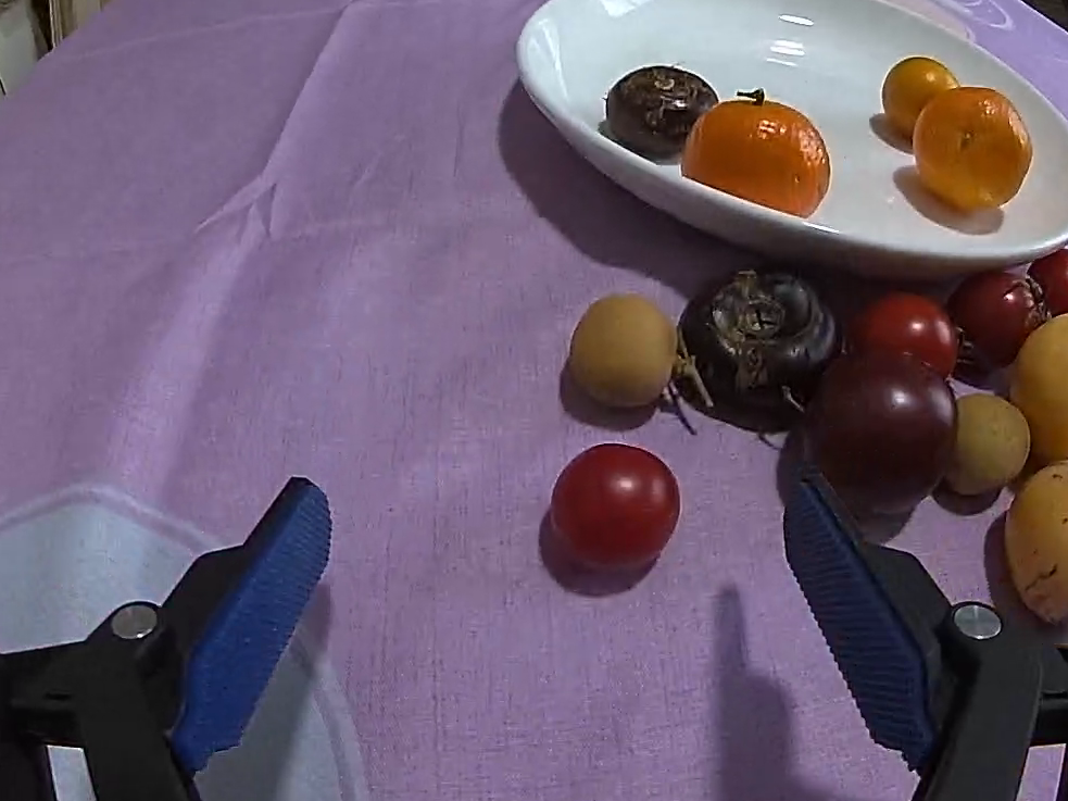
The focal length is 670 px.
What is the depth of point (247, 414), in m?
0.17
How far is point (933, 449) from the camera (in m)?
0.13
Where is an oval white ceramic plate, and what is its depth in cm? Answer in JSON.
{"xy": [806, 44], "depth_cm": 33.4}
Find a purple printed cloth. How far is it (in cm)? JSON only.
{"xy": [275, 225], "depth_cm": 22.8}
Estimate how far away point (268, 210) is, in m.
0.23
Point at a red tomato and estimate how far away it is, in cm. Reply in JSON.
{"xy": [613, 499], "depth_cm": 12.9}
